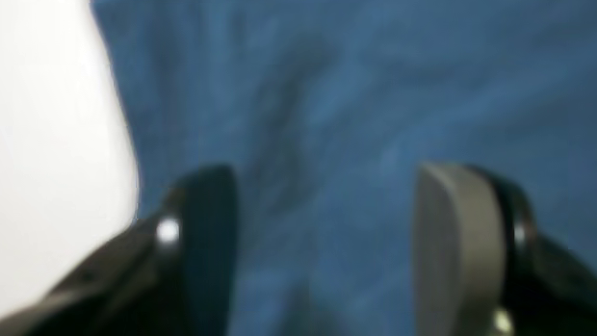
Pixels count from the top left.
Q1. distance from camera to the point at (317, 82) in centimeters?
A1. 18.2 centimetres

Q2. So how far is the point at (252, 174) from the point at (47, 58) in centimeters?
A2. 8.6 centimetres

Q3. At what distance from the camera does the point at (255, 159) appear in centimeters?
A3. 18.0 centimetres

